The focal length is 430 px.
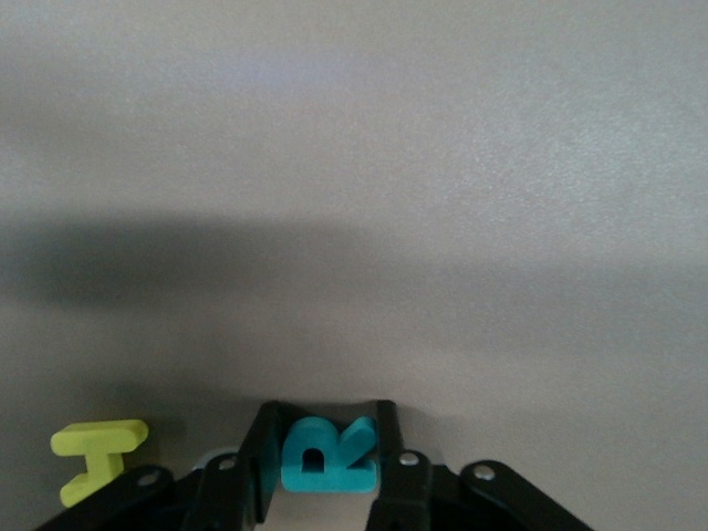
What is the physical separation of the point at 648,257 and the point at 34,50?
221 mm

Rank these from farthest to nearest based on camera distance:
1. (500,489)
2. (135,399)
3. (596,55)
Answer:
1. (135,399)
2. (596,55)
3. (500,489)

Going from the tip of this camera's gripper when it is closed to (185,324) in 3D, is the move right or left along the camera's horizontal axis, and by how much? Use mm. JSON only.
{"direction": "left", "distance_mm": 51}

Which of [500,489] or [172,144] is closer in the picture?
[500,489]

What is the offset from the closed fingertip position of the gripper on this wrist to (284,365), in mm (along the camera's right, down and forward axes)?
(-15, -24, -9)

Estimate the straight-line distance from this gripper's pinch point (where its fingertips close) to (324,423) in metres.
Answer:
0.012

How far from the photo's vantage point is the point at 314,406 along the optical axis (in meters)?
0.157

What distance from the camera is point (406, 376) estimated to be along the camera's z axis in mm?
154

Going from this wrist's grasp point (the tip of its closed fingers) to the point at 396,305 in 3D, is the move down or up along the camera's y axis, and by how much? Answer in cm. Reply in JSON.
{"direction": "up", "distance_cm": 4.6}

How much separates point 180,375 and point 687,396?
0.183m

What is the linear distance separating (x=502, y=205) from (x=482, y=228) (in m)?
0.010

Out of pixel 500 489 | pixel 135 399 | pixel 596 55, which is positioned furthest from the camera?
pixel 135 399

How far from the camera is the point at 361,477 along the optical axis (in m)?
0.148

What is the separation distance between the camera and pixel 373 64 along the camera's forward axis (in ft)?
0.462

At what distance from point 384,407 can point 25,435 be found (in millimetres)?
137

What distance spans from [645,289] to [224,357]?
0.151m

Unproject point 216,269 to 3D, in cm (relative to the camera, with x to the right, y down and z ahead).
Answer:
(-5.0, 0.1, 15.1)

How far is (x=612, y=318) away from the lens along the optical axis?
14.9cm

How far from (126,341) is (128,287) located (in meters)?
0.020

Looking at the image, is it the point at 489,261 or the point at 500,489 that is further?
the point at 489,261

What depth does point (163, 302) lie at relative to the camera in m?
0.153

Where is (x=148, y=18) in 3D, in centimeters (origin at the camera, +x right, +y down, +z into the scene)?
(-6.9, -8.3, 14.1)

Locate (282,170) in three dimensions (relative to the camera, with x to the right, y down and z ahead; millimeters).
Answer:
(-25, -33, 146)

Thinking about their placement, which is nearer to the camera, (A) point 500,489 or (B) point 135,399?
(A) point 500,489

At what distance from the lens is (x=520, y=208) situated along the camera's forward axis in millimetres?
145

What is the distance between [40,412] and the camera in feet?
0.526

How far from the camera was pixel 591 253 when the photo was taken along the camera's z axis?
146 millimetres
